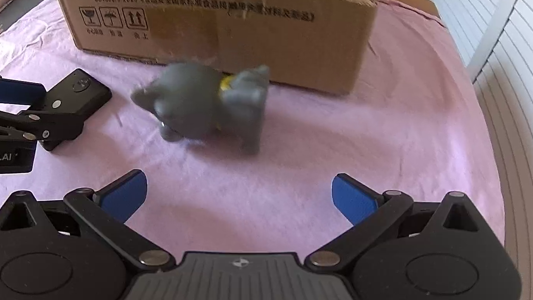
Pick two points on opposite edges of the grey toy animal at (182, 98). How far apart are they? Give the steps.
Real span ≈ 7.1 cm
Edge pixels: (134, 91), (264, 110)
Span in pixels = √((264 - 134)² + (110 - 91)²) = 131 px
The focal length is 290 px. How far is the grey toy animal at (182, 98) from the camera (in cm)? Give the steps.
Depth = focal length × real span / span in pixels = 290 × 7.1 / 131 = 15.7 cm
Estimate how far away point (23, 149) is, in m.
0.108
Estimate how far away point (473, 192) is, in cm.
14.0
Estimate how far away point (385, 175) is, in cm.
16.0
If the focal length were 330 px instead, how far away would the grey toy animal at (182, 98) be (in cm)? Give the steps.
Depth = focal length × real span / span in pixels = 330 × 7.1 / 131 = 17.9 cm
